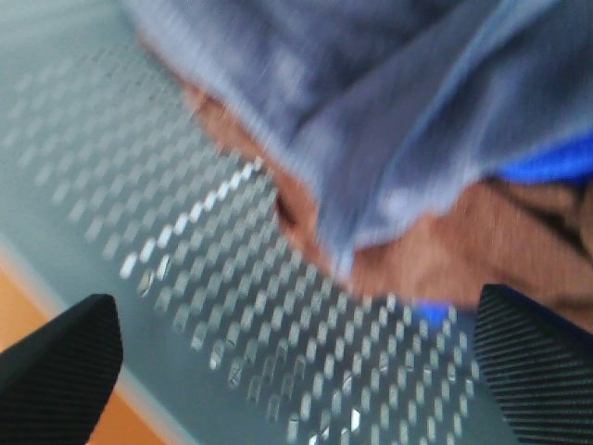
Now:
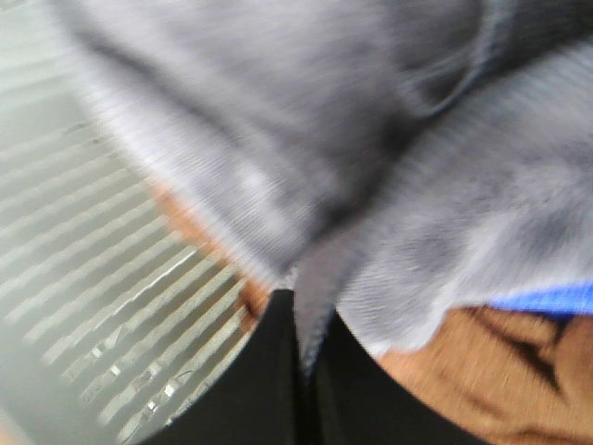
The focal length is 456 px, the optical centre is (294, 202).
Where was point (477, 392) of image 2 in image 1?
[505, 267]
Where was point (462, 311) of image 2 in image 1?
[486, 187]
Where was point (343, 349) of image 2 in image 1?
on the gripper
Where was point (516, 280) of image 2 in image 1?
[539, 135]
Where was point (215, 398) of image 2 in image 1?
on the gripper
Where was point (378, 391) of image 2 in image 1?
on the gripper
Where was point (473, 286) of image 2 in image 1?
[497, 147]
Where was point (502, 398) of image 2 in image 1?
[529, 270]
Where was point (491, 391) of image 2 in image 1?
[518, 265]
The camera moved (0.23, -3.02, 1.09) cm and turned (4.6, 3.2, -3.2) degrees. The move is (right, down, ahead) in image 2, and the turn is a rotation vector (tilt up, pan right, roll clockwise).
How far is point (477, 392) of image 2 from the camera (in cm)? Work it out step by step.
In image 1: (505, 267)
Lens distortion: small
Corrected for the turn = (505, 267) rotated by (-4.6, -3.2, 3.2) degrees = (473, 314)
Parallax in y = 314 - 392 = -78 px
Pixels from centre = 314 - 202 = 112 px
Depth = (focal length * move down - pixels from centre * move ahead) / parallax = (456 * (-3.02) - 112 * 1.09) / (-78) = (-1377.12 - 122.08) / (-78) = -1499.2 / (-78) = 19.2 cm
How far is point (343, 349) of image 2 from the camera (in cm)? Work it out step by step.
In image 1: it moves with the camera, so can't triangulate
Depth ~ 8.7 cm
